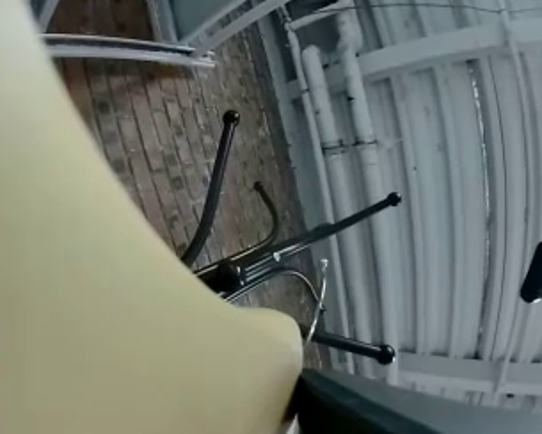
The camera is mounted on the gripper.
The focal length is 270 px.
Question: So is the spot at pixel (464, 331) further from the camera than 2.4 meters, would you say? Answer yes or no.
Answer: no

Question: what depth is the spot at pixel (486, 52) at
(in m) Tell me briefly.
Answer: The spot at pixel (486, 52) sits 0.99 meters from the camera.

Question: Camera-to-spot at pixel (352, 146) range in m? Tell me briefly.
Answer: The spot at pixel (352, 146) sits 1.26 meters from the camera.

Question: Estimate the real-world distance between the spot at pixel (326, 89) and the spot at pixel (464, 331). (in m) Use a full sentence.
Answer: As the crow flies, the spot at pixel (326, 89) to the spot at pixel (464, 331) is 1.73 meters.

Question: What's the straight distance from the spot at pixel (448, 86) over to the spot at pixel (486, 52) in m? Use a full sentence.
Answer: The distance from the spot at pixel (448, 86) to the spot at pixel (486, 52) is 0.27 meters.

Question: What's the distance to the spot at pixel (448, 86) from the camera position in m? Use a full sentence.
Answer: The picture puts the spot at pixel (448, 86) at a depth of 1.23 meters.

